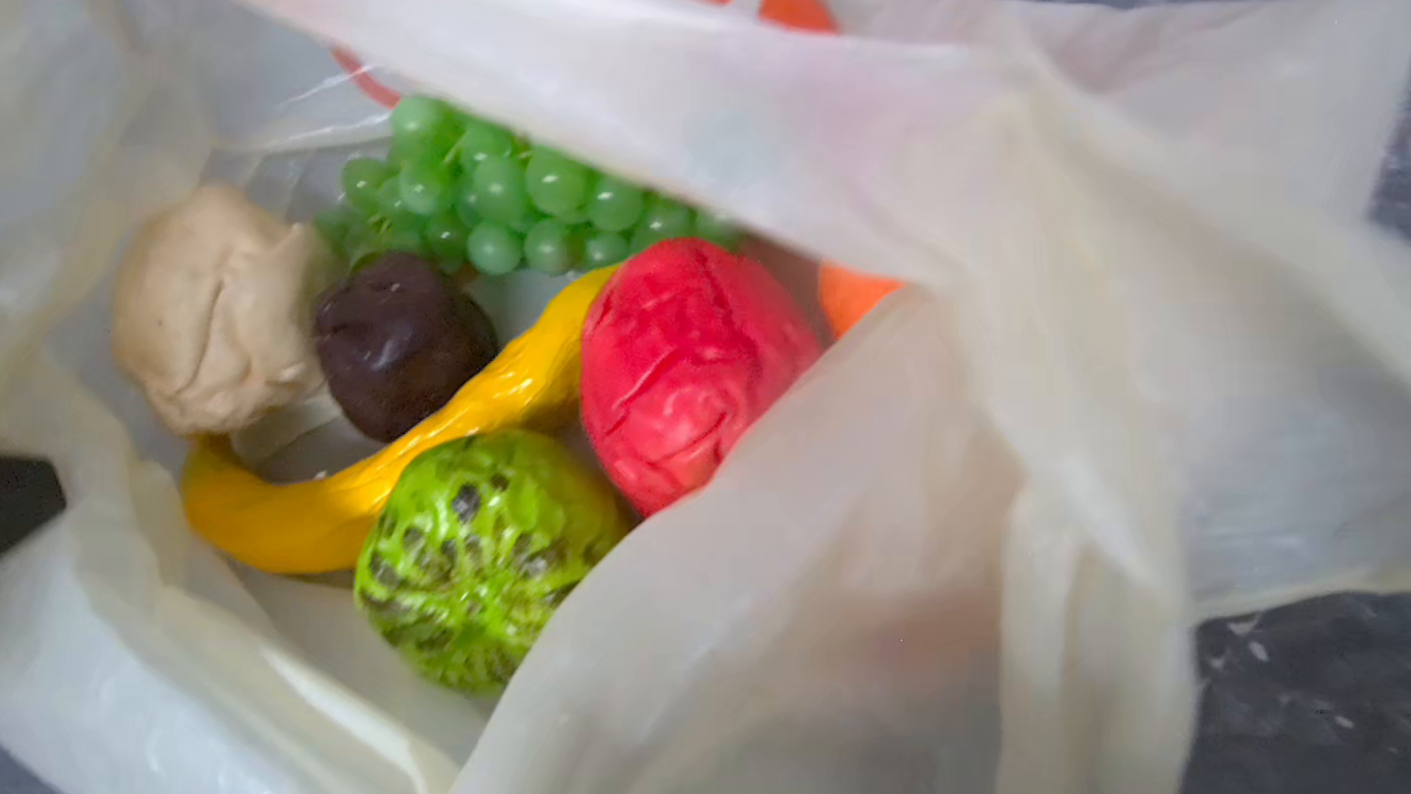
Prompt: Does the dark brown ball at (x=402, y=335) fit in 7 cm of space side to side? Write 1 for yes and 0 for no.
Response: 1

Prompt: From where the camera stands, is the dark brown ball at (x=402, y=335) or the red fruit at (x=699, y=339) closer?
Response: The red fruit sits closer.

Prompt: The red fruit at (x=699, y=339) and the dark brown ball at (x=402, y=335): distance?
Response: They're about 3.9 in apart.

